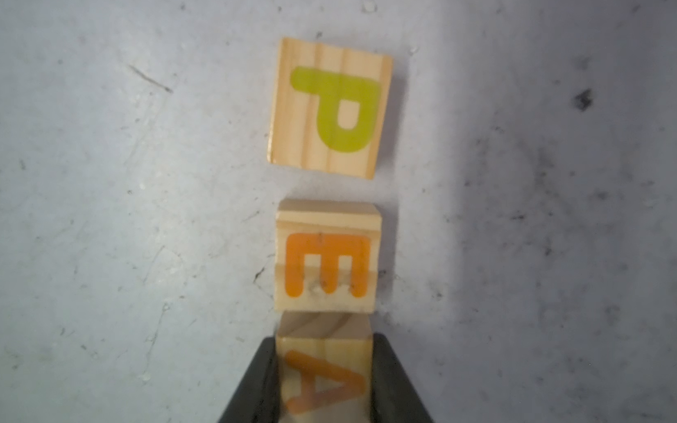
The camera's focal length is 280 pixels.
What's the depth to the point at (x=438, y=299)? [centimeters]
10
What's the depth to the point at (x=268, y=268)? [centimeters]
9
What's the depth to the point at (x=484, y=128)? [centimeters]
9
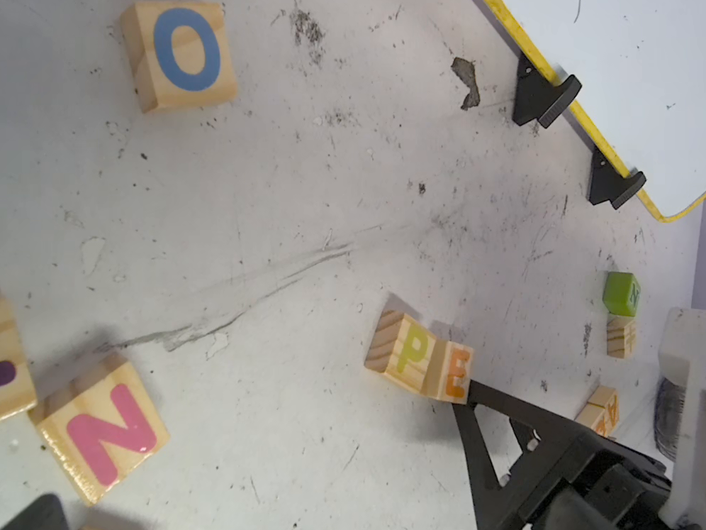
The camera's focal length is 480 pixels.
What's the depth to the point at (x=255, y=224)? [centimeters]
19
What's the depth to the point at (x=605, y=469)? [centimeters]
22
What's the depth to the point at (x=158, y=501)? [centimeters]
17
